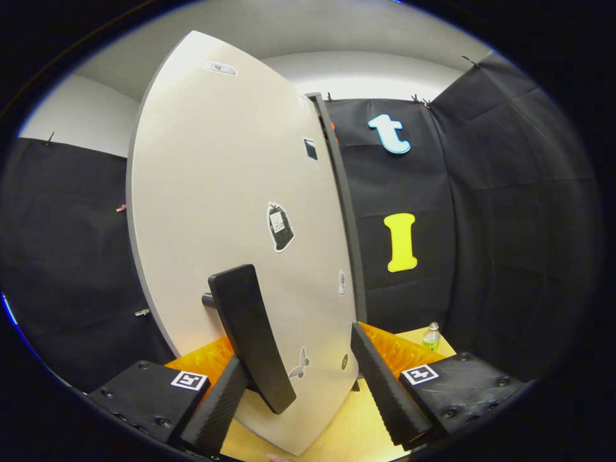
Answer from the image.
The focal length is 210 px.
depth reading for point [135, 276] (centimeters)	80.3
distance camera to point [418, 262] (centimeters)	85.8
point [133, 287] depth (from camera) (centimeters)	77.4
point [377, 284] range from camera (centimeters)	89.8
point [133, 287]–point [456, 249] distance (centimeters)	163.3
